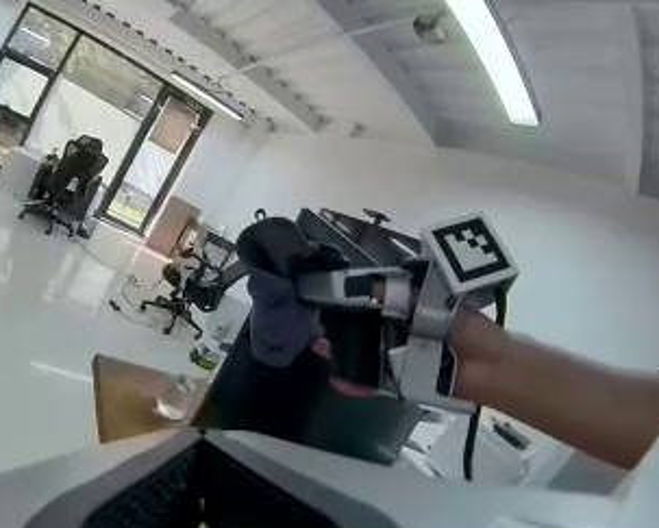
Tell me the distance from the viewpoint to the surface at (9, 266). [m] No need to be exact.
around 1.6 meters
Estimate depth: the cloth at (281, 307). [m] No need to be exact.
around 0.3 meters
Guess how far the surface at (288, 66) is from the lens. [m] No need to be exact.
around 3.3 meters
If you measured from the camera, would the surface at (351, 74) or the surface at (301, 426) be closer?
the surface at (301, 426)
